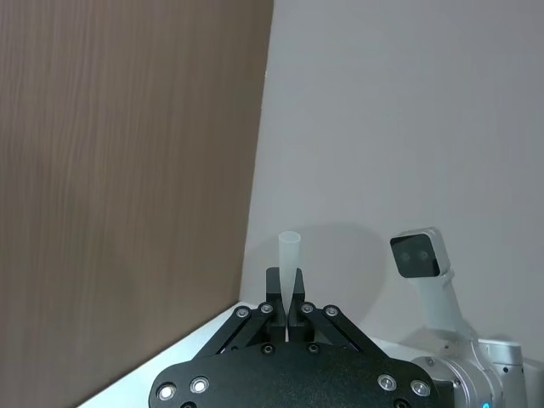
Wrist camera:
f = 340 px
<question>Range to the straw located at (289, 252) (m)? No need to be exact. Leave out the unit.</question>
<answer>0.16</answer>
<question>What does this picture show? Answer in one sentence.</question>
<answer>A black robot gripper holds a white cylindrical object upright near a pale wall and a brown wood-grain panel.</answer>
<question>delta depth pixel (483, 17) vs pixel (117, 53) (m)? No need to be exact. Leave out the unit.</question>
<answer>0.22</answer>
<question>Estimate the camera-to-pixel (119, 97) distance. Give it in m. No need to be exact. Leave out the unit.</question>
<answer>0.40</answer>
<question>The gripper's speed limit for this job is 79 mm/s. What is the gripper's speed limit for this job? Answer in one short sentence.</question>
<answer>The gripper's speed limit is 79 mm/s.</answer>
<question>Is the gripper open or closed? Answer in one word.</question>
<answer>Closed</answer>
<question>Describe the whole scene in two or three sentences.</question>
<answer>A black two-fingered gripper at the bottom of the view is holding a slim white tube. A brown wood-grain panel fills the left side, and a plain pale wall is behind the gripper. At the lower right is a white robotic device with a dark, rounded square face and a small blue light.</answer>
